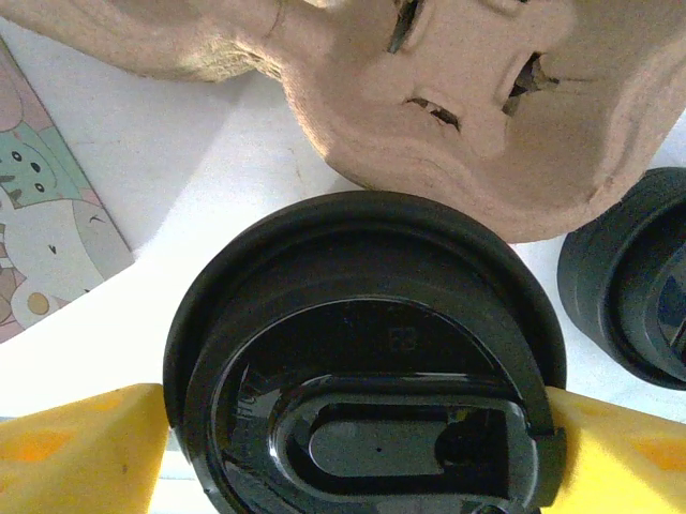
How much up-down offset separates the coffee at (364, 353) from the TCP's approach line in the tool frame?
22 mm up relative to the gripper axis.
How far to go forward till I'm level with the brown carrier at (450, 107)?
Looks like 77 mm.
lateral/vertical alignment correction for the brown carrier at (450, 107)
You'd go 34 mm to the right and 54 mm up.
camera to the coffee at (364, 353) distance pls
76 mm from the camera.
